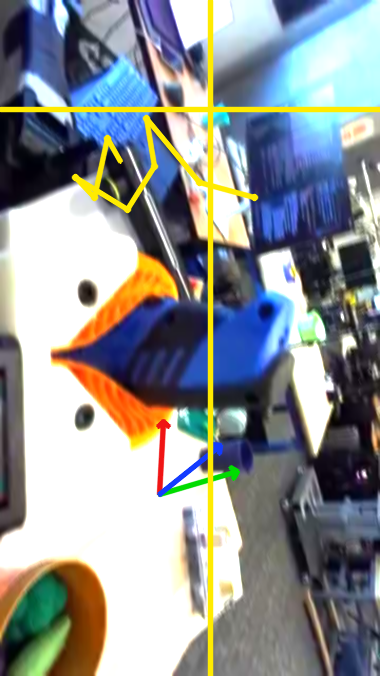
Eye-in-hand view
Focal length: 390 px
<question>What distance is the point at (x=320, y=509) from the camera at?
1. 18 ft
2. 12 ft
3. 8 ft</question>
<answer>2.</answer>
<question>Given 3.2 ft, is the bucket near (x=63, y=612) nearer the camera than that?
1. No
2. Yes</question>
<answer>2.</answer>
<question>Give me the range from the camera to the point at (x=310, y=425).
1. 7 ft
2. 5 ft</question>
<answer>1.</answer>
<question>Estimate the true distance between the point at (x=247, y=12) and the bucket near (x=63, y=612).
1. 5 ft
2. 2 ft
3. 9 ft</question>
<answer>3.</answer>
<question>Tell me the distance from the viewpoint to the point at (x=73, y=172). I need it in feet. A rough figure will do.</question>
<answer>1 ft</answer>
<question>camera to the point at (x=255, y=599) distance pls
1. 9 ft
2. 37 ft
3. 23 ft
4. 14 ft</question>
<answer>1.</answer>
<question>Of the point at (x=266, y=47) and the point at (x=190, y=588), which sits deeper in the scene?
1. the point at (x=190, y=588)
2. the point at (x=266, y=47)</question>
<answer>2.</answer>
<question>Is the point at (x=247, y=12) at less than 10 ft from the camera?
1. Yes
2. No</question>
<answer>1.</answer>
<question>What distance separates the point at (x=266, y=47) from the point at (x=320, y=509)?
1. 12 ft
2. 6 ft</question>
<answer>1.</answer>
